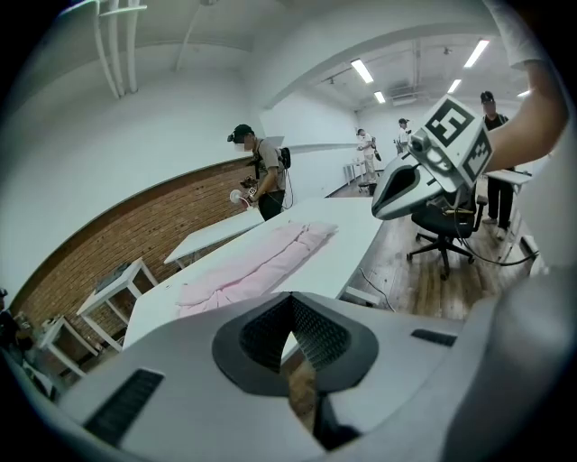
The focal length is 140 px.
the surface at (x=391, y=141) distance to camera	4.02 metres
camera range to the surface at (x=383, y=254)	1.27 metres
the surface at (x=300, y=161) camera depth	2.77 metres
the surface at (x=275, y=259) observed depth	0.34 metres
